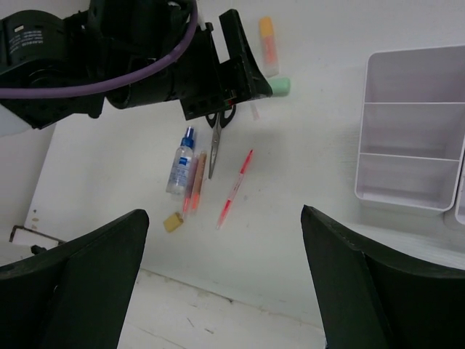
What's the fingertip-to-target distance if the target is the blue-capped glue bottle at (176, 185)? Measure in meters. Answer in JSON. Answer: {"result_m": 0.383}
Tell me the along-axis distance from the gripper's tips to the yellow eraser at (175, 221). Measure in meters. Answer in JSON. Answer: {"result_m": 0.191}
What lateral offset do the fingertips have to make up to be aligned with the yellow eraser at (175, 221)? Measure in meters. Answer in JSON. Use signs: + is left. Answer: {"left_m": 0.099}
